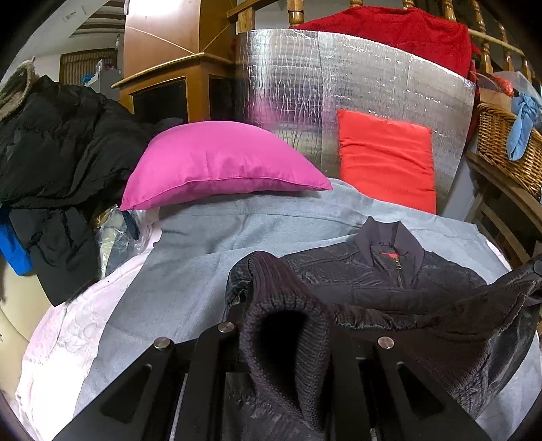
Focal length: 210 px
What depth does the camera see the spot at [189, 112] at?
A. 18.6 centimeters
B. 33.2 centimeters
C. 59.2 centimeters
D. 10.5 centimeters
C
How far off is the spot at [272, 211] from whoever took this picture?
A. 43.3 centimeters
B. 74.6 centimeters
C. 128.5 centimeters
A
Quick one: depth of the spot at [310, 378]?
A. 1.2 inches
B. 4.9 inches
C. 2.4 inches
C
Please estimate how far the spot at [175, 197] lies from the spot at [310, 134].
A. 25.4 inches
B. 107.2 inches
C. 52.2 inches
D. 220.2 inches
A
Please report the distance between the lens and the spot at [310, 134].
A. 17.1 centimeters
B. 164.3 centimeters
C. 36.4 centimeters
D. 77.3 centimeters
D
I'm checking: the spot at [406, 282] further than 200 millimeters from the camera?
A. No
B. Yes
B
